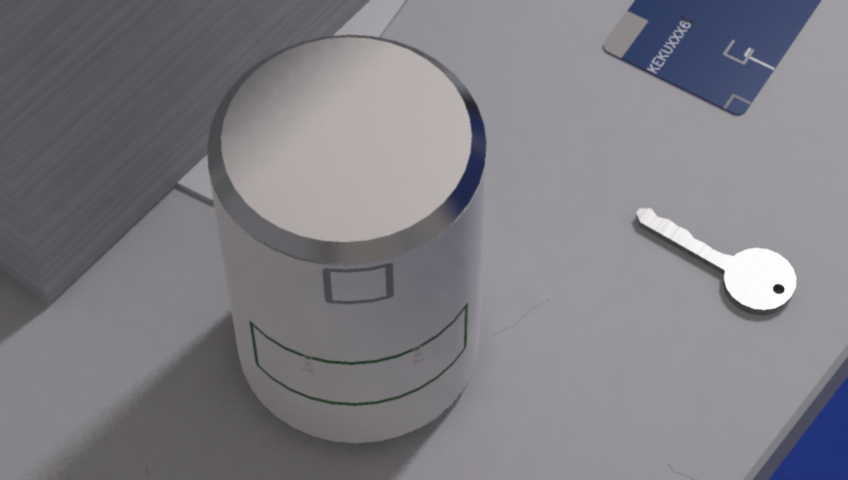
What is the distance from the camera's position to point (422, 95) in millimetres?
543

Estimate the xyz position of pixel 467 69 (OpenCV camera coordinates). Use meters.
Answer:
(0.015, -0.057, 0.685)

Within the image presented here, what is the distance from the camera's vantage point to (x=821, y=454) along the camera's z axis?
4.897 ft

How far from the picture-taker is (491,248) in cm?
64.7

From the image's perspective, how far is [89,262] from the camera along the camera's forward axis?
64.0 centimetres

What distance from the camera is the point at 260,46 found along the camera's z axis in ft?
2.142

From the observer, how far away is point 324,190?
526 millimetres

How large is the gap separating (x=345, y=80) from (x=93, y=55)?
7.9cm

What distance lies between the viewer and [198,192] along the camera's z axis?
2.153 ft

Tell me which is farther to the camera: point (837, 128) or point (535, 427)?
point (837, 128)

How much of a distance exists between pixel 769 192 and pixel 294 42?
0.163 m

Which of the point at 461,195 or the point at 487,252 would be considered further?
the point at 487,252

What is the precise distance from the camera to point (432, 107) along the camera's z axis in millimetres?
541

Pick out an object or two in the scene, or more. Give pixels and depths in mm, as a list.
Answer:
- key [739,271]: 637 mm

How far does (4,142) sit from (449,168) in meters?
0.127

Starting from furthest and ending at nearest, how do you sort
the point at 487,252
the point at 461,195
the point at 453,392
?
the point at 487,252 → the point at 453,392 → the point at 461,195

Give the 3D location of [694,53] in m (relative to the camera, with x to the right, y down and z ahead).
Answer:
(0.091, -0.063, 0.687)

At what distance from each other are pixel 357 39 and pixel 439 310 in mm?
77
